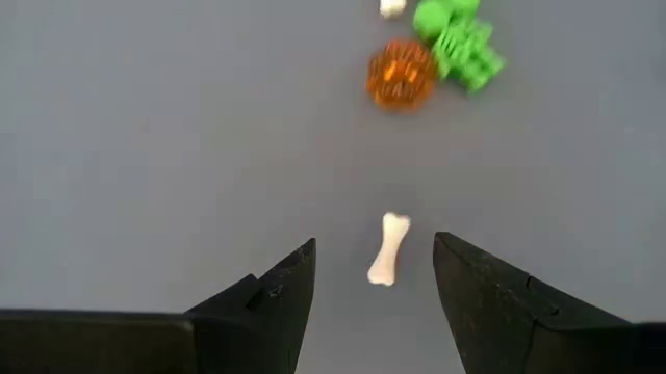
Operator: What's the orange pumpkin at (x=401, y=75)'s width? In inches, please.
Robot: 1 inch.
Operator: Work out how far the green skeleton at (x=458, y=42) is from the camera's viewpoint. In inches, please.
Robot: 4 inches.
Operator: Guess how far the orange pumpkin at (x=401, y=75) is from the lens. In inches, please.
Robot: 5 inches.
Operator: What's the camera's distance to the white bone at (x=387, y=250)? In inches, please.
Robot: 5 inches.
